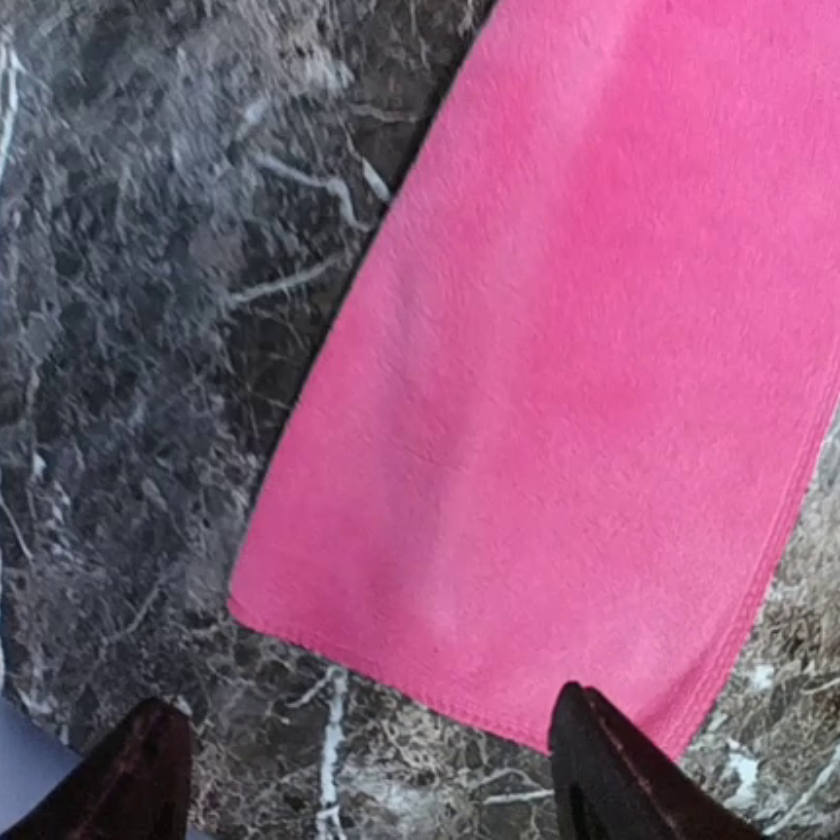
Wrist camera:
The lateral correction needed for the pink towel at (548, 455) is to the right.
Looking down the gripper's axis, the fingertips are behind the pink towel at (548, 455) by 8.8 centimetres.
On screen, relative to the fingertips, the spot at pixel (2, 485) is higher.
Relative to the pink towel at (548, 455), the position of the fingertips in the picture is lower.
